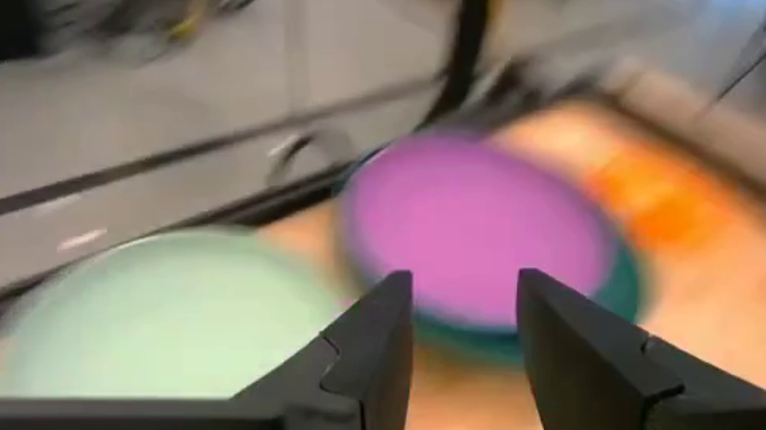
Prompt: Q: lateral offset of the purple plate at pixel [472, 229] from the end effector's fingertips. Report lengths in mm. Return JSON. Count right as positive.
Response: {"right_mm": 36}

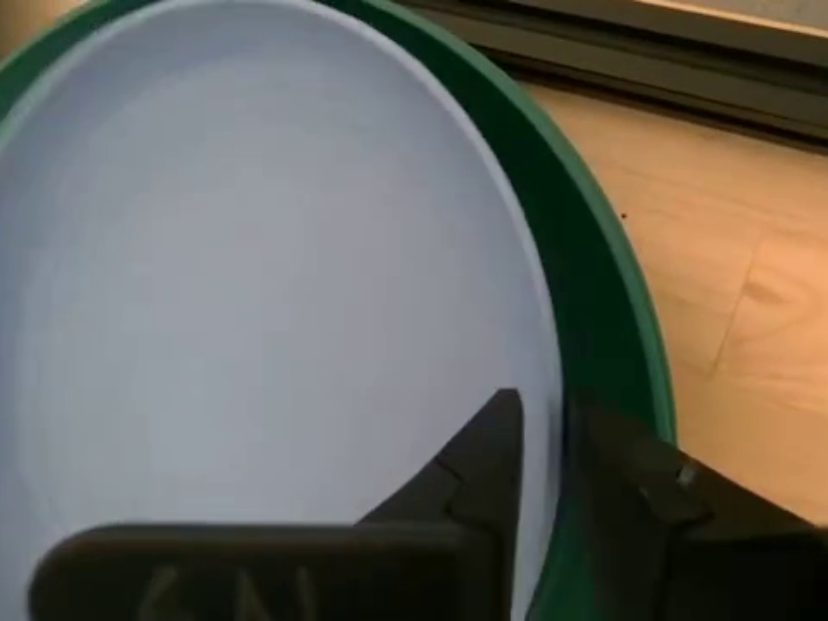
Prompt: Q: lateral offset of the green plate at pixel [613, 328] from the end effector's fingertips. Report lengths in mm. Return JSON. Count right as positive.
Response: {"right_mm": 19}

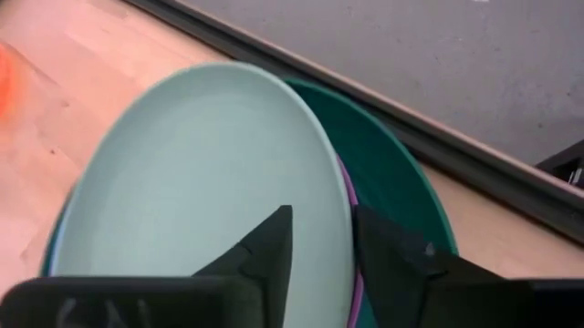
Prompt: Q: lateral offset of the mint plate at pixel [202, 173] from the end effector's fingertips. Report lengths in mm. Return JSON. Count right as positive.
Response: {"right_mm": -66}

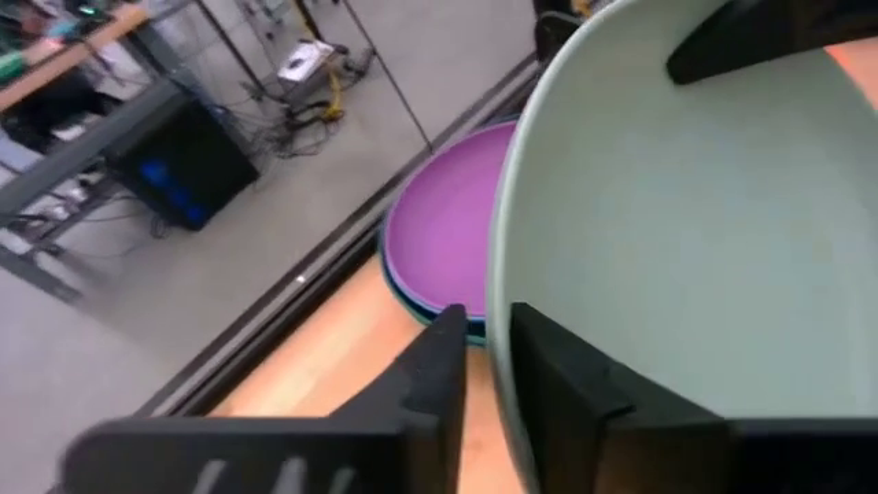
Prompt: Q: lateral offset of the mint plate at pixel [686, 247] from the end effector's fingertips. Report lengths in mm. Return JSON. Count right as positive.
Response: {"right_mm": 75}

